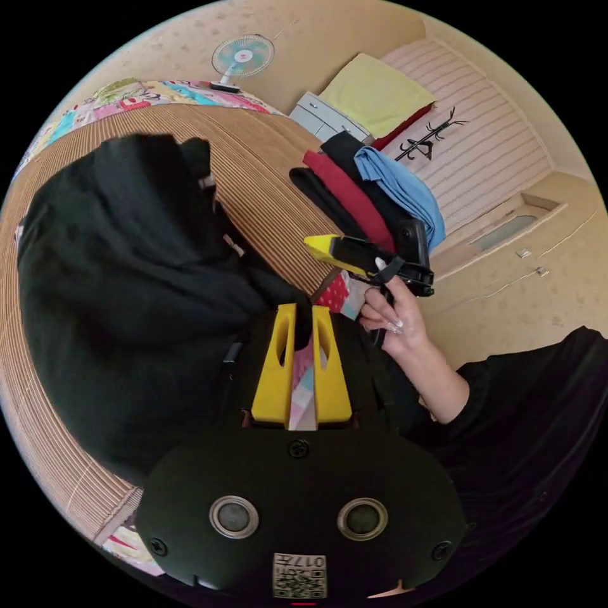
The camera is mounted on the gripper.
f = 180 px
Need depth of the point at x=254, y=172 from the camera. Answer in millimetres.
358 mm
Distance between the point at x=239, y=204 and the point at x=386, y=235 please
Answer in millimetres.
389 mm
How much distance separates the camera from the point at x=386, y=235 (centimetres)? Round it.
45 cm
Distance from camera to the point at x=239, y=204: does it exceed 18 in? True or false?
False
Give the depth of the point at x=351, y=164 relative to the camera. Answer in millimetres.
359 mm
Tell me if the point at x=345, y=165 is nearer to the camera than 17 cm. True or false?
False
